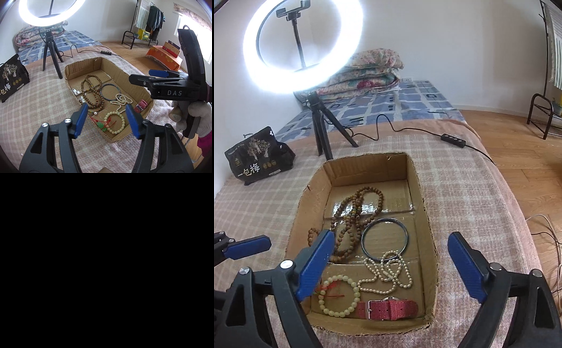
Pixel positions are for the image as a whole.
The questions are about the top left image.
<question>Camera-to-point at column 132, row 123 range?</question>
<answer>about 0.079 m</answer>
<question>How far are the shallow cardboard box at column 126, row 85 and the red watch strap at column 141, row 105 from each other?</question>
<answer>about 0.106 m</answer>
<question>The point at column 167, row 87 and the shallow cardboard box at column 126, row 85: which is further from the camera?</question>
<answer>the shallow cardboard box at column 126, row 85</answer>
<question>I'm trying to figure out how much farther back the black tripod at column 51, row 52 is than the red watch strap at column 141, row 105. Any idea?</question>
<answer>about 0.065 m</answer>
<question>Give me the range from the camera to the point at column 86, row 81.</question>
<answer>about 0.279 m</answer>
